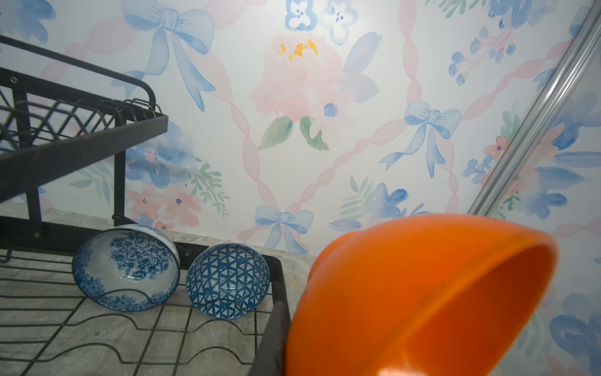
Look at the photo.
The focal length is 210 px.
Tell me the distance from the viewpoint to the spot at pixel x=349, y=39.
Looks like 41.0cm.
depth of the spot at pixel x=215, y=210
Maybe 48.6cm.
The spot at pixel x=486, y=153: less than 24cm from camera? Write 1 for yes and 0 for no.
0
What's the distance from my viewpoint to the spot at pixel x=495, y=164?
About 55.2cm.
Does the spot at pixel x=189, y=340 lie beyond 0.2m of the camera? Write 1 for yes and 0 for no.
1
